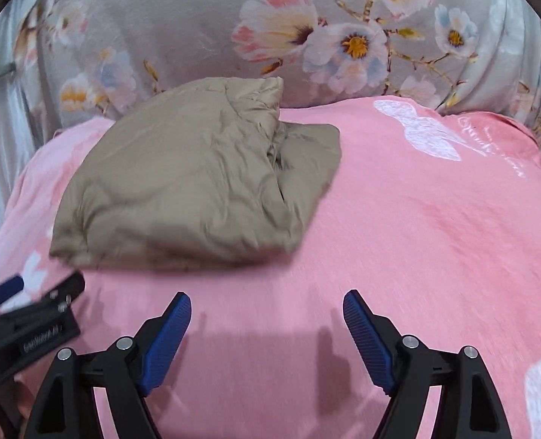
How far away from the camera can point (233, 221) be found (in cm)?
14.2

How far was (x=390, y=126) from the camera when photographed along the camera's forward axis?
37.5 cm

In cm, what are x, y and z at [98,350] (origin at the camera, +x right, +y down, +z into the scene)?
(-13.0, 9.6, 11.9)

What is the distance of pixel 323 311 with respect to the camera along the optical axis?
0.14m

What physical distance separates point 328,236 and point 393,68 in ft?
1.75

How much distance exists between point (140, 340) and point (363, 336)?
8.9cm

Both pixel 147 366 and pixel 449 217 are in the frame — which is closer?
pixel 147 366

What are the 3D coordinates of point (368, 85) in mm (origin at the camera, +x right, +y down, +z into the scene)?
(243, -339, 478)

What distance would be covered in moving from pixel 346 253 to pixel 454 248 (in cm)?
10.6

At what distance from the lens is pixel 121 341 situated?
0.210 ft

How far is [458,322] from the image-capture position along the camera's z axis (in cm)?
10.9

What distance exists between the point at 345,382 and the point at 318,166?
19.9cm

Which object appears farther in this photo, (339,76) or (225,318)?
(339,76)

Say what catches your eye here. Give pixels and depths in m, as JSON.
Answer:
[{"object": "pink blanket", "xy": [436, 246], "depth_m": 0.164}]

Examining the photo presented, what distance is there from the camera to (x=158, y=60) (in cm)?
40.4

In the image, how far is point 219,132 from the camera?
0.601 ft

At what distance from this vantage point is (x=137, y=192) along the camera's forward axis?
14.8cm

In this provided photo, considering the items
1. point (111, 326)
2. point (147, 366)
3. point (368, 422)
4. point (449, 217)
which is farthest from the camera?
point (449, 217)
